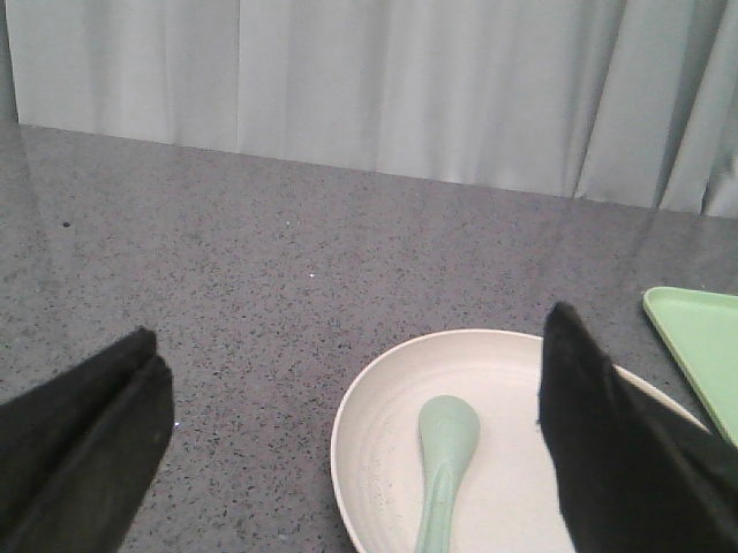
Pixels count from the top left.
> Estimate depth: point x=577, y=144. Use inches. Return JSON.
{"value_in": 28}
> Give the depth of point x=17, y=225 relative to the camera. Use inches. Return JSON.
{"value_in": 20}
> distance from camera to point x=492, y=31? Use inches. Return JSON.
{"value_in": 26}
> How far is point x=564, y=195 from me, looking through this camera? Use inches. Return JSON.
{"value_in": 29}
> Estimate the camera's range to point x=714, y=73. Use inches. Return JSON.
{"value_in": 26}
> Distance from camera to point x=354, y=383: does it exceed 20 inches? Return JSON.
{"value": false}
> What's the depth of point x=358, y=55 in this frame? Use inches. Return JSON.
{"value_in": 27}
